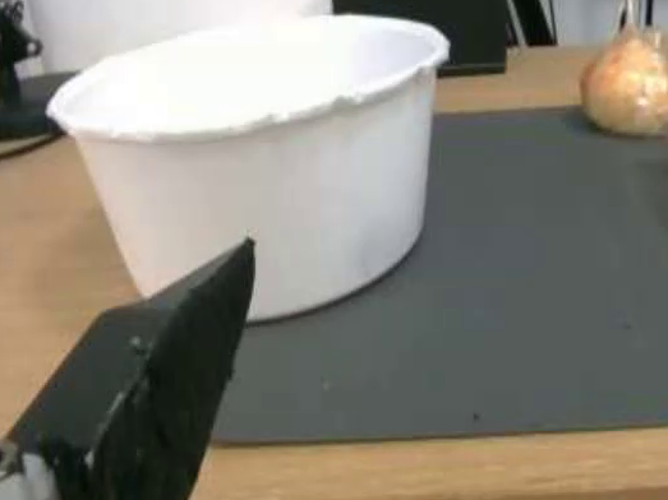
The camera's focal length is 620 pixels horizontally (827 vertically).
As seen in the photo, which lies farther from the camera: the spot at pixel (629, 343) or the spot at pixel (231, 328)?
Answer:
The spot at pixel (629, 343).
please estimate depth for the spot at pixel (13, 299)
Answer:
Approx. 42 cm.
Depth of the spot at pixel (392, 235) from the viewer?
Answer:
Approx. 36 cm.
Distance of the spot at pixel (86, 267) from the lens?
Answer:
Approx. 44 cm.
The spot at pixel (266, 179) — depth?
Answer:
Approx. 31 cm.
